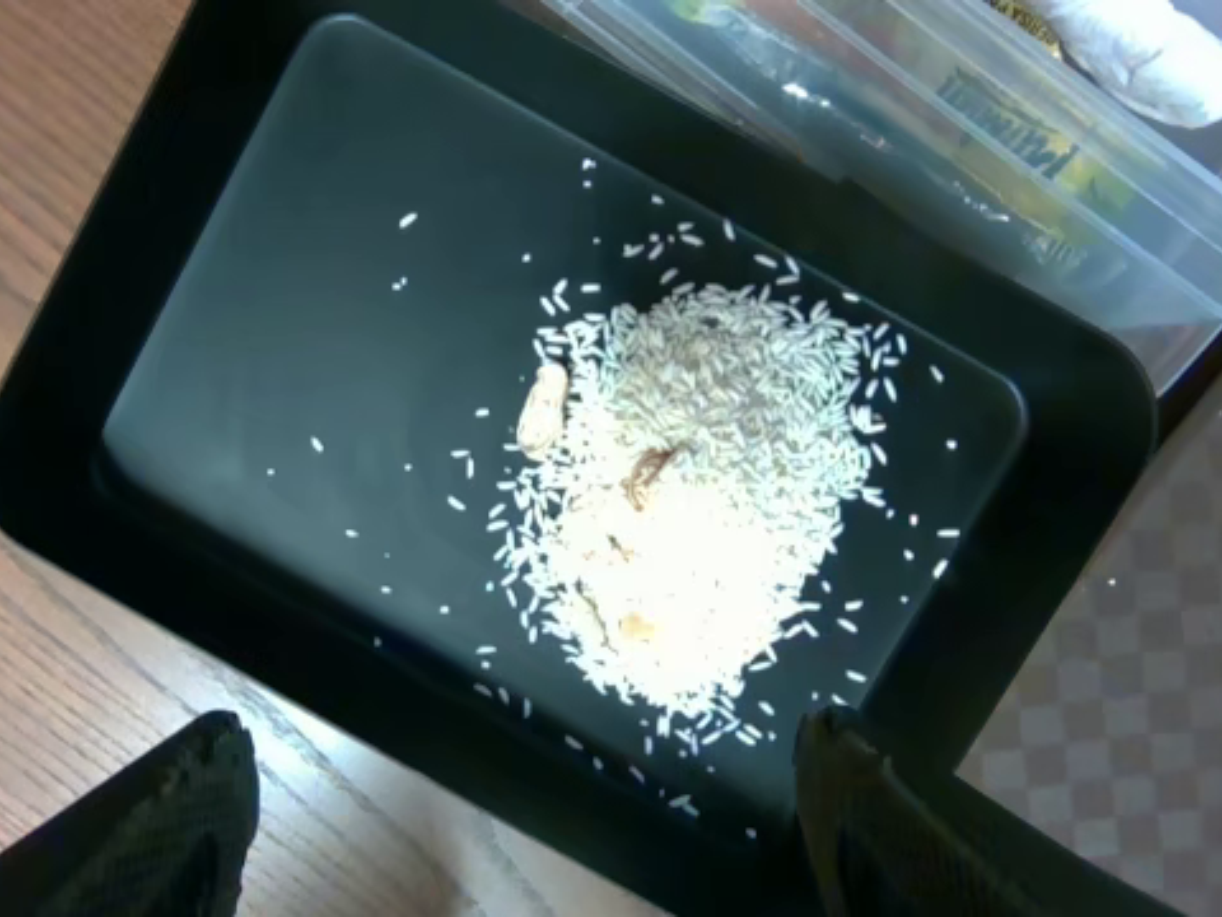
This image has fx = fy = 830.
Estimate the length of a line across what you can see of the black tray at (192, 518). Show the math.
True size ≈ 27.2 cm
Edges: (110, 182), (1003, 687)
Size in the image = √((1003 - 110)² + (687 - 182)²) = 1026 px
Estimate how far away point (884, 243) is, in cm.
22.3
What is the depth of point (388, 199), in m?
0.25
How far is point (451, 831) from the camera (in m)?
0.26
